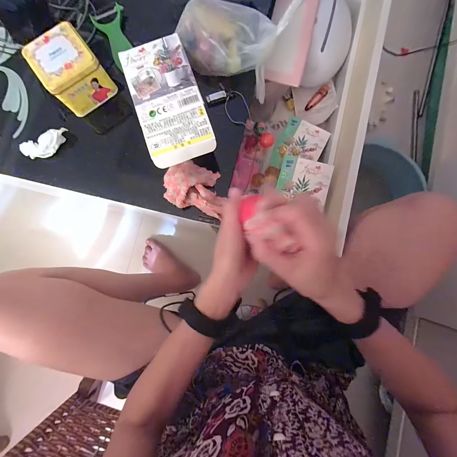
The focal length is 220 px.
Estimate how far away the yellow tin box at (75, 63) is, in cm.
37.7
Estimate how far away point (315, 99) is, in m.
0.535
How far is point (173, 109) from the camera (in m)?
0.337
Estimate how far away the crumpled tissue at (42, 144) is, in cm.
38.9
